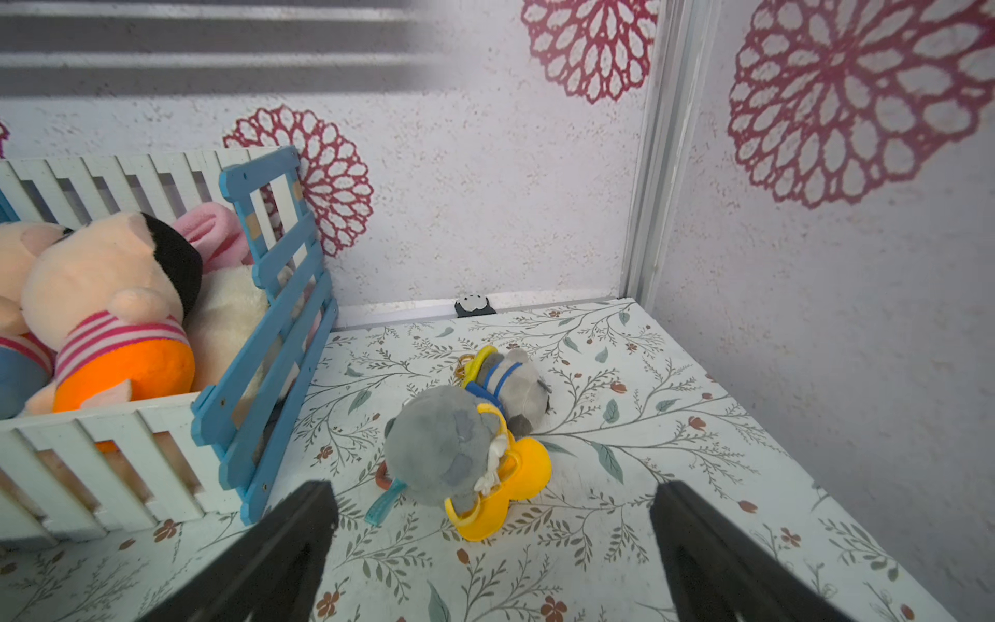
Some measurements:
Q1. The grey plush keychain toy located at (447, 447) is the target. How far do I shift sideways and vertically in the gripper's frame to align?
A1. left 31 millimetres, then down 91 millimetres

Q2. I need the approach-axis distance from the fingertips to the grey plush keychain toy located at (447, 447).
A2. about 102 millimetres

